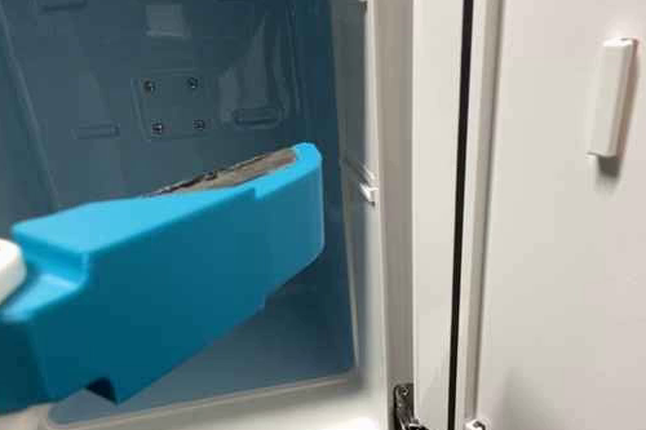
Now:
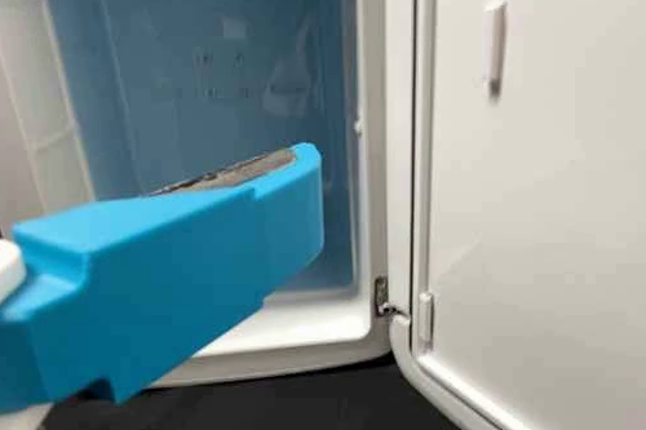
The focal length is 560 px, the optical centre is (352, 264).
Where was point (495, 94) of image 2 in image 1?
[609, 174]
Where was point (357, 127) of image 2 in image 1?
[365, 191]
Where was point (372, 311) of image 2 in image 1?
[391, 425]
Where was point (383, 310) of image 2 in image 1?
[406, 428]
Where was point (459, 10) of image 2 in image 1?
[544, 41]
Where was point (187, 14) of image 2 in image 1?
[119, 29]
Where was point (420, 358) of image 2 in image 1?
out of view
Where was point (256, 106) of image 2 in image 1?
[216, 142]
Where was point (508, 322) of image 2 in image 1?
out of view
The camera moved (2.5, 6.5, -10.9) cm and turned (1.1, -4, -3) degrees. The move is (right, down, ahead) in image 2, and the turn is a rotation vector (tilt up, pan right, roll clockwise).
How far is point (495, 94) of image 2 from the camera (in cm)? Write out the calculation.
Match in image 1: (609, 174)
Lens distortion: small
With the camera's turn undone = (609, 174) rotated by (-1.1, 4, 3) degrees = (661, 197)
Parallax in x = 661 - 495 = 166 px
Pixels from centre = 661 - 352 = 309 px
Depth = (focal length · move right - pixels from centre · move ahead) / parallax = (560 · 2.5 - 309 · (-10.9)) / 166 = (1400 - (-3368.1)) / 166 = 4768.1 / 166 = 28.7 cm
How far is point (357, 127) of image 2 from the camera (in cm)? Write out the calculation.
Match in image 1: (365, 191)
Lens distortion: small
With the camera's turn undone = (365, 191) rotated by (-1.1, 4, 3) degrees = (408, 203)
Parallax in y = 203 - 127 = 76 px
Pixels from centre = 203 - 264 = -61 px
Depth = (focal length · move down - pixels from centre · move ahead) / parallax = (560 · 6.5 - (-61) · (-10.9)) / 76 = (3640 - 664.9) / 76 = 2975.1 / 76 = 39.1 cm
